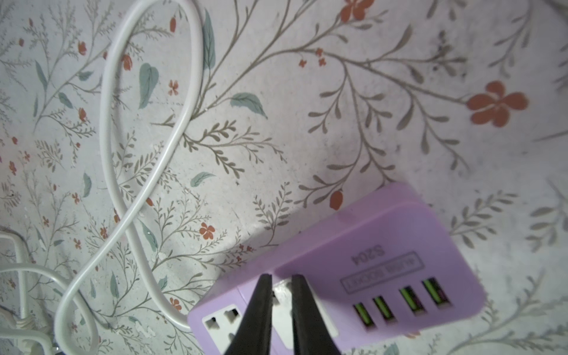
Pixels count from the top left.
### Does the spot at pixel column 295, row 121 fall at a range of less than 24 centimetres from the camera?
Yes.

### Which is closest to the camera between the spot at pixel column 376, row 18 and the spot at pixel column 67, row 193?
spot at pixel column 376, row 18

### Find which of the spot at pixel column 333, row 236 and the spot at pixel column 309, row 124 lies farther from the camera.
spot at pixel column 309, row 124

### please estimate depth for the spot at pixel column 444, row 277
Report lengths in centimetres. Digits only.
8.1

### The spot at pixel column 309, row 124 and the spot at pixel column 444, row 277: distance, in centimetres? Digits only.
9.0

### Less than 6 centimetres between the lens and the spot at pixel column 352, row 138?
No.

